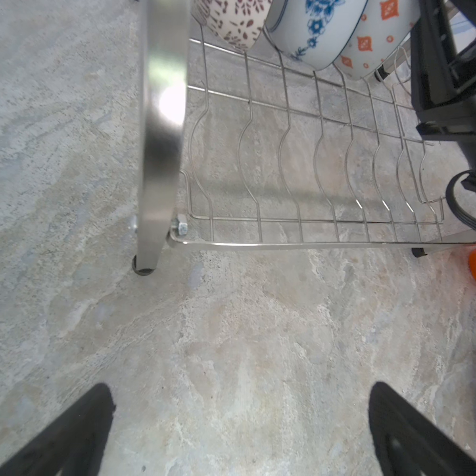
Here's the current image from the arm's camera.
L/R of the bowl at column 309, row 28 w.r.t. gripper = right
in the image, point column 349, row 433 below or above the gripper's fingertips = below
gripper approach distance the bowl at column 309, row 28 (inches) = 6.0
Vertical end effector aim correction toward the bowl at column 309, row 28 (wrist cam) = up
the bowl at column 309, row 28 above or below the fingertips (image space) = above
